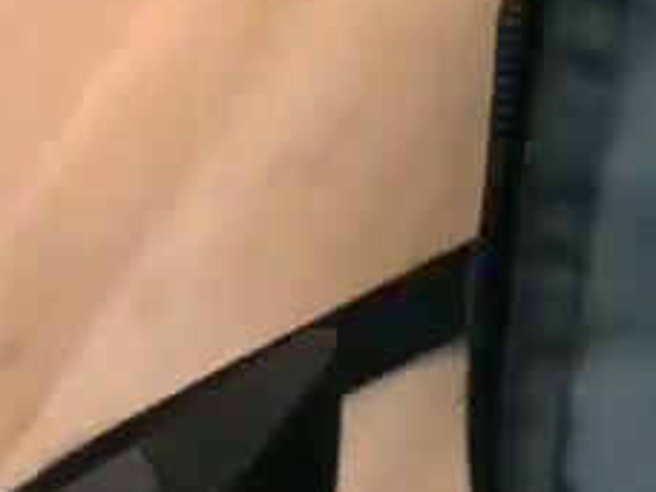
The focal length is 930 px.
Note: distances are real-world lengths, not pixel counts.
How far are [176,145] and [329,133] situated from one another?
0.155ft

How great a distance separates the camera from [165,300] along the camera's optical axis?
29.9cm

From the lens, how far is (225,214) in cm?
29.6

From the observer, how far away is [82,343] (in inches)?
11.87

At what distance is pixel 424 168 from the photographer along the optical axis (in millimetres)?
290

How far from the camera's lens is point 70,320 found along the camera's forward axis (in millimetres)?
302

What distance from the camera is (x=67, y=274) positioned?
0.301m

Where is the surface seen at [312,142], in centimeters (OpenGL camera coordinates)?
(-0.4, 3.2, -29.3)

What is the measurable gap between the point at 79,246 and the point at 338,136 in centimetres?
8.6

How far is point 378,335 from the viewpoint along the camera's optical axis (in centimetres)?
29.0

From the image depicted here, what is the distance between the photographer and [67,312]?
0.990 ft

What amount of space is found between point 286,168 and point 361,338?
57 mm

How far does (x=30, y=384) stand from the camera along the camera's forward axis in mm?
304

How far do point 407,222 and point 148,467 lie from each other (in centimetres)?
22.3

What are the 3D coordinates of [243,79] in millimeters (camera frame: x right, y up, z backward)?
(-25, 52, -294)

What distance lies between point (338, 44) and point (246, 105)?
0.034 meters

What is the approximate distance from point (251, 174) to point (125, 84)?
0.156ft

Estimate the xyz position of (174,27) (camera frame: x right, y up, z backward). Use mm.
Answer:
(-47, 68, -295)
